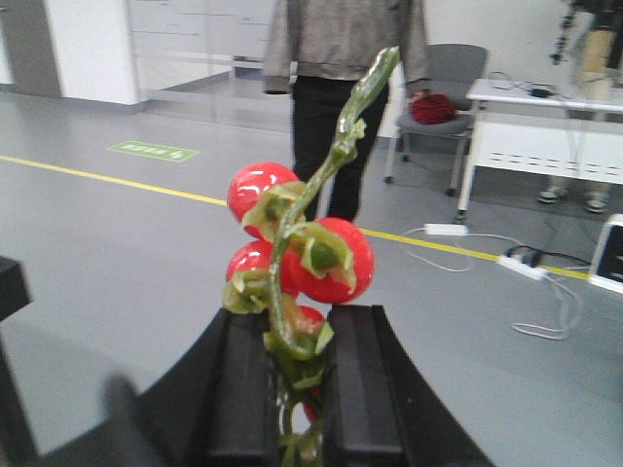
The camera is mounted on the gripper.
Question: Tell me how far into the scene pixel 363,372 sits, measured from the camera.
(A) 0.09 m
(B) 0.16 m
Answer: (A)

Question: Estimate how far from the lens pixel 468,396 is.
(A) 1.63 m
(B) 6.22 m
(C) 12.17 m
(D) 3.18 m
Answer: (A)

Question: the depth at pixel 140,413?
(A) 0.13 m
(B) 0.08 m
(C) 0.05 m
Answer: (B)

